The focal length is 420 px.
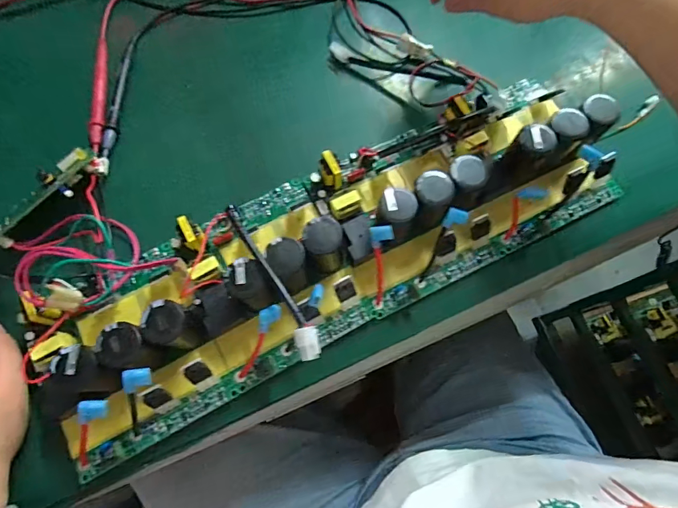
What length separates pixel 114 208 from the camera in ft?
1.300

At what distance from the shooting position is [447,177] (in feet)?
1.035

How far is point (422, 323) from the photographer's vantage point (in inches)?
13.62

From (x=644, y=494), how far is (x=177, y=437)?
0.996 ft

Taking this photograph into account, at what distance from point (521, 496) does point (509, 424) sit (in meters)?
0.194

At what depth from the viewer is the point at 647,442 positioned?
31.32 inches

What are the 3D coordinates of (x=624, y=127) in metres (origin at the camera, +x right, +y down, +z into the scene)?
(0.270, -0.120, 0.397)

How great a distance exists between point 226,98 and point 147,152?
0.097 m

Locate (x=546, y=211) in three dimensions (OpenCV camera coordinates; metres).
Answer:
(0.175, -0.036, 0.352)

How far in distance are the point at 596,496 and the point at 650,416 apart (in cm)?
68.7

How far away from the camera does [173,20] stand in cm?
41.7

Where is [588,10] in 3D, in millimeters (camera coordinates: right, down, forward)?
(154, -151, 259)

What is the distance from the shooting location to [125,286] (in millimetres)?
338

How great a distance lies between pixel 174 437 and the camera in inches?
12.39

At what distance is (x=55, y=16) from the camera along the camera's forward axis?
1.914 feet

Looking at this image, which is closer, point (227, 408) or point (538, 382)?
point (227, 408)

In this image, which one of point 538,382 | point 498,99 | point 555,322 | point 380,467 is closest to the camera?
point 498,99

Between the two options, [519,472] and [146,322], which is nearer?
[146,322]

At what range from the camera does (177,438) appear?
0.316 meters

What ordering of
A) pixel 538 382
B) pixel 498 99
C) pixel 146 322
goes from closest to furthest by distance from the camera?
pixel 146 322 < pixel 498 99 < pixel 538 382

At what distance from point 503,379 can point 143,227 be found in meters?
0.438

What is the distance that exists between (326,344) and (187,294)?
4.61 inches

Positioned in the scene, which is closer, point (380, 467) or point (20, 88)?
point (380, 467)
